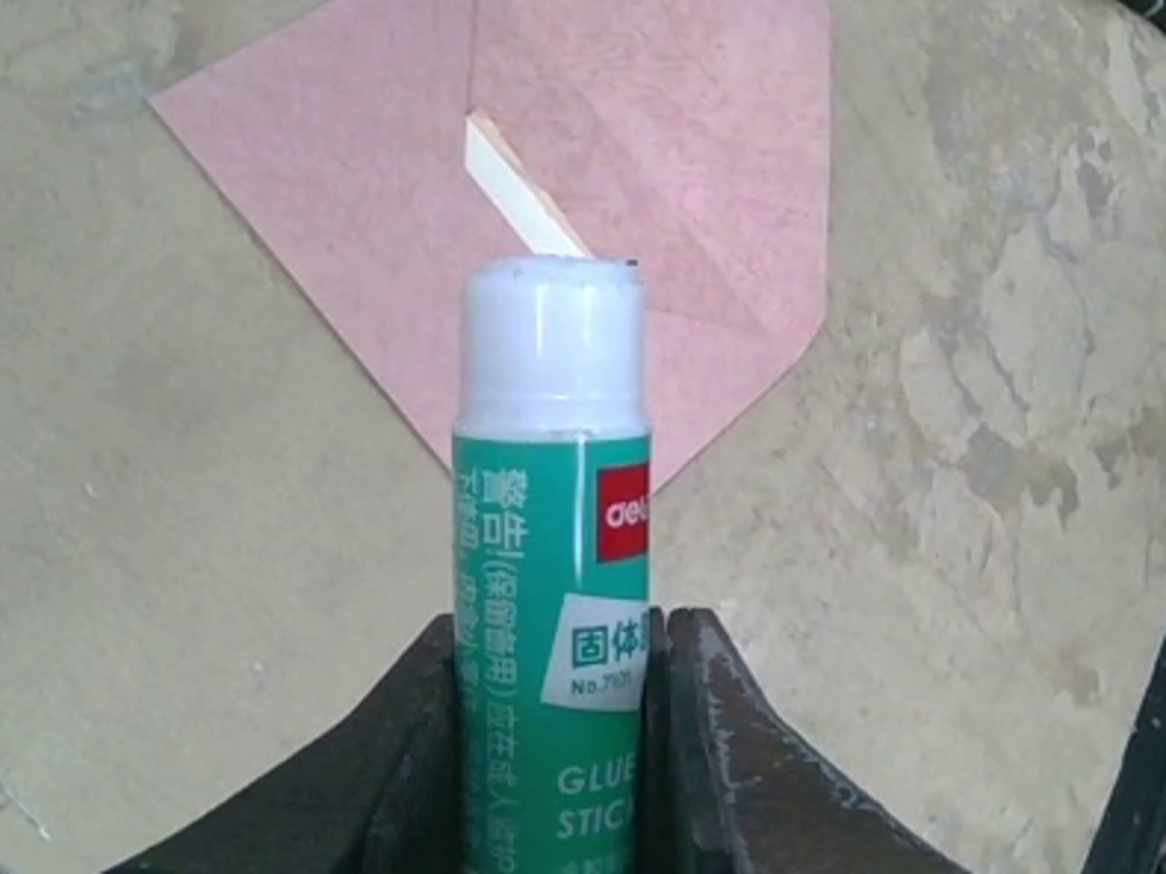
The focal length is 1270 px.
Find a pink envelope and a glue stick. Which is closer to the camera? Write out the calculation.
Pink envelope: pixel (636, 57), depth ≈ 39.6 cm
Glue stick: pixel (550, 456), depth ≈ 11.6 cm
Comparison: 11.6 < 39.6
Closer to the camera: glue stick
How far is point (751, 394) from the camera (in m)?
0.381
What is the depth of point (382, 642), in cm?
31.6
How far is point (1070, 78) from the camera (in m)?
0.482
